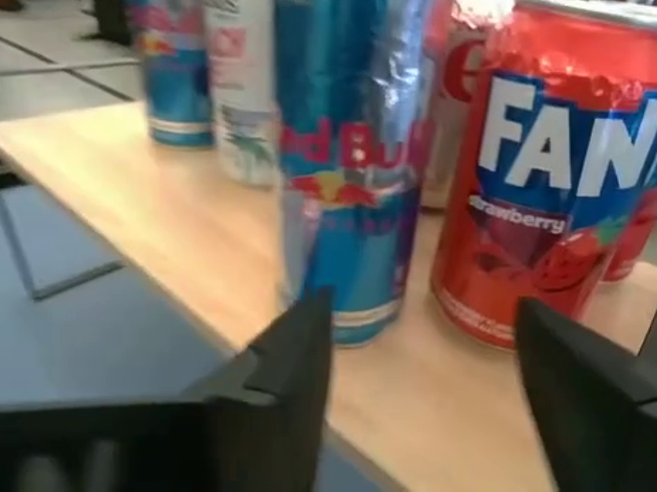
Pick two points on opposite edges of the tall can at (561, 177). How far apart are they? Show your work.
Physical size ≈ 6.1 cm
Opposite edges: (460, 153), (639, 196)
Apparent size = sqrt((639 - 460)^2 + (196 - 153)^2) = 184 px
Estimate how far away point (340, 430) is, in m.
0.15
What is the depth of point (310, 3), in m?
0.12
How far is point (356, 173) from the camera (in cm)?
13.8
